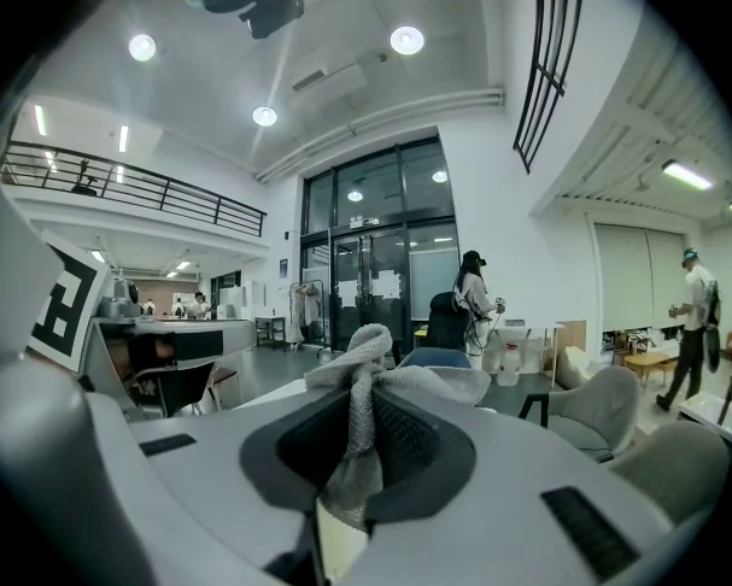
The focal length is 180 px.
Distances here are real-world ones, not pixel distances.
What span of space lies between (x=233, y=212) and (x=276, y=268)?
180.3 centimetres

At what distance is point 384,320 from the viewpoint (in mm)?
3427

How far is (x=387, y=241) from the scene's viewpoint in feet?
11.19

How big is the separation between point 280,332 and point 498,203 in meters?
5.03

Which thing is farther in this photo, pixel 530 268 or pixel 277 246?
pixel 277 246

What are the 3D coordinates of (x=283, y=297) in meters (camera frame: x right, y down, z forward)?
(-1.947, 0.096, 4.092)

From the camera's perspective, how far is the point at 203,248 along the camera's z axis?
126.33 inches

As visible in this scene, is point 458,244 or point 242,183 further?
point 242,183

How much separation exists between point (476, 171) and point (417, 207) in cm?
121.5

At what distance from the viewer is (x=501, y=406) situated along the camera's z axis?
56.34 inches

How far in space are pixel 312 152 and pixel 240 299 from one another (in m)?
4.10

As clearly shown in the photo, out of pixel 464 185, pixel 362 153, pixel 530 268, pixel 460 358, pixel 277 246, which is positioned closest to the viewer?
pixel 460 358

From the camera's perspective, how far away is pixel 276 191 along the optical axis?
432.6 centimetres

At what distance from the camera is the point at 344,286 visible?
382.6 cm

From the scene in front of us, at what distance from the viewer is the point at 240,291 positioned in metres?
4.29

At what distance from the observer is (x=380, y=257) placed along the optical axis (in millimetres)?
3473

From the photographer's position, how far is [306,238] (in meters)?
4.17

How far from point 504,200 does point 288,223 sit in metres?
4.43

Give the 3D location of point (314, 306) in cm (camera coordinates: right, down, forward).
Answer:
(-108.9, 29.0, 371.7)

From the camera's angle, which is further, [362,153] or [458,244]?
[362,153]

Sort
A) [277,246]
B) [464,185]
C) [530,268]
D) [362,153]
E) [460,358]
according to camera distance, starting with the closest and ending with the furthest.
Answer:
[460,358]
[530,268]
[464,185]
[362,153]
[277,246]

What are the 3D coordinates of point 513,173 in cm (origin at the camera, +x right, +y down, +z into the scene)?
(236.9, -195.0, 214.5)

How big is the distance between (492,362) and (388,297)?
202.5 centimetres
